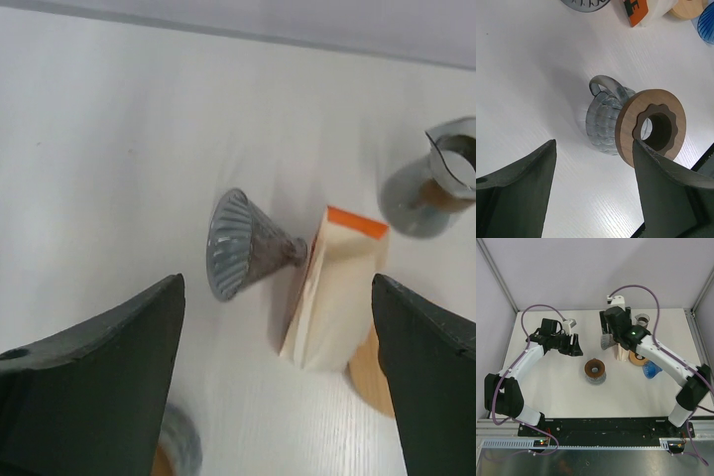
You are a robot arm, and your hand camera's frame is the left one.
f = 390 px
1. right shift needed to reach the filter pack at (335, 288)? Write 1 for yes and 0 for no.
1
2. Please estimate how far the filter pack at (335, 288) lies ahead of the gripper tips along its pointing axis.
About 85 mm.
